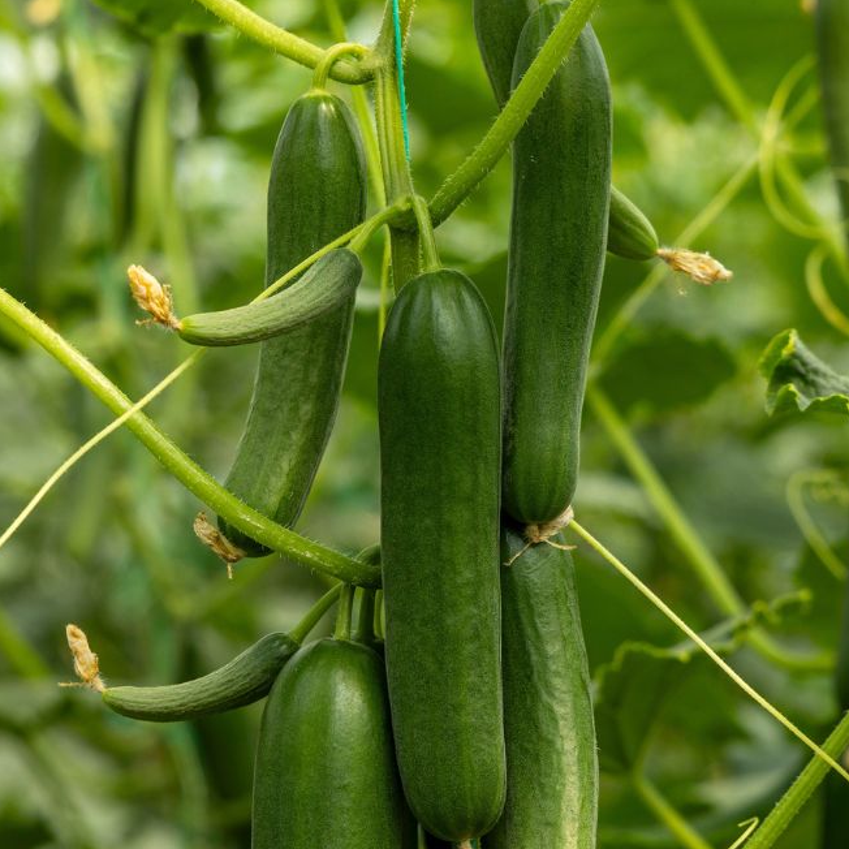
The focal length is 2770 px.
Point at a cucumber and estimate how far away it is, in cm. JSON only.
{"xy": [444, 548], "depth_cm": 71.1}
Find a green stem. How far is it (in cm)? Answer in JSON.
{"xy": [98, 384], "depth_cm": 74.1}
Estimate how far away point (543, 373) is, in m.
0.745
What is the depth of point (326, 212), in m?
0.758
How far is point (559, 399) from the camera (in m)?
0.746
